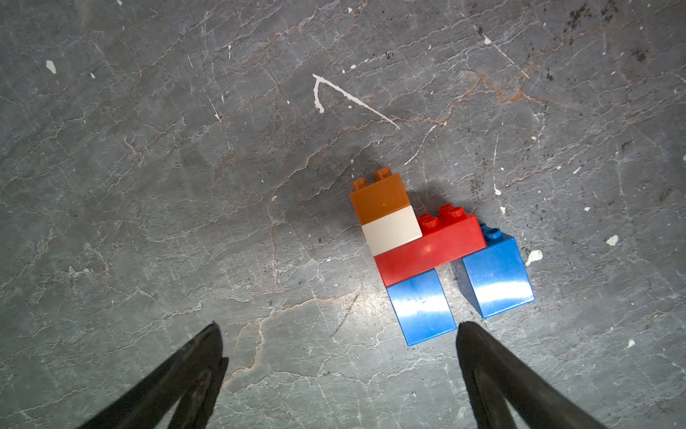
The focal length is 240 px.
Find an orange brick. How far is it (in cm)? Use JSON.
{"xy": [377, 198], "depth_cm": 14.0}
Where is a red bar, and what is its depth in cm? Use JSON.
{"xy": [453, 237], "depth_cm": 13.9}
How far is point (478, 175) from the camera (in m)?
0.164
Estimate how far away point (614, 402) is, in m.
0.172
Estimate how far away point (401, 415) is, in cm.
18.5
